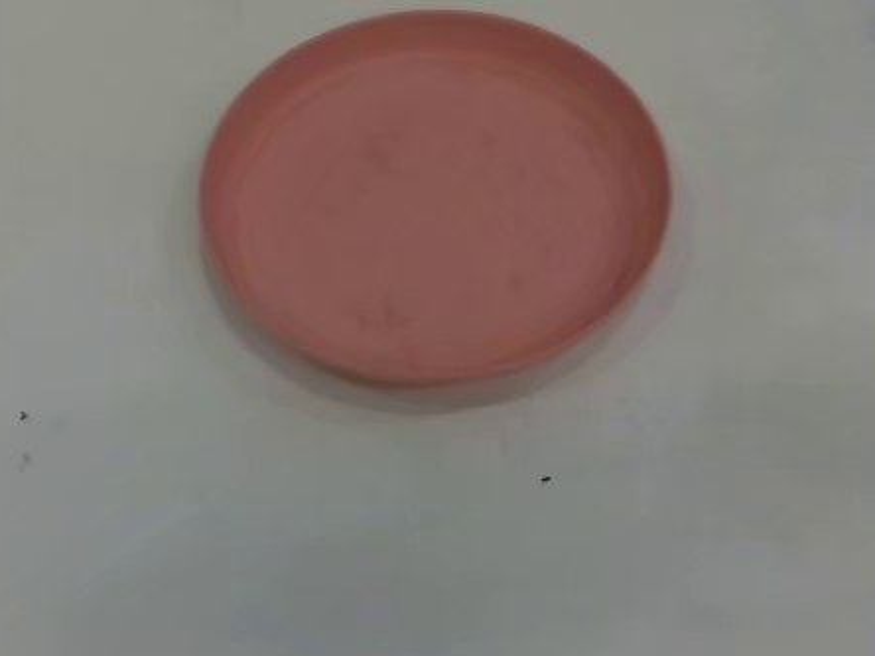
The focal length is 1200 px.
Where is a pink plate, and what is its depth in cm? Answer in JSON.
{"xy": [438, 196], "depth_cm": 52.3}
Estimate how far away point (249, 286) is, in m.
0.502
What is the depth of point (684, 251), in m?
0.510
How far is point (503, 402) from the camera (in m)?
0.483
